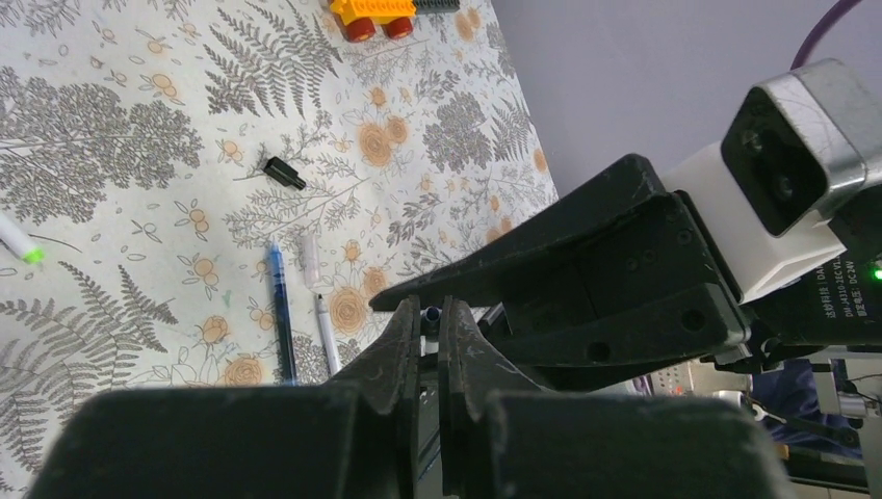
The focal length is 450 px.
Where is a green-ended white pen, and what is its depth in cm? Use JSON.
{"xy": [17, 239], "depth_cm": 23.4}
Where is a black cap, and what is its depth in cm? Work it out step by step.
Position in the image: (277, 168)
Edges: (268, 163), (304, 187)
Apparent size = √((304 - 268)² + (187 - 163)²) = 43 px
Real size ≈ 3.4 cm
Depth = focal length × real size / apparent size = 450 × 3.4 / 43 = 35.6 cm
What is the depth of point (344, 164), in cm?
42.3
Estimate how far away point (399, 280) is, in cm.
45.6
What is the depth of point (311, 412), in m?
0.03
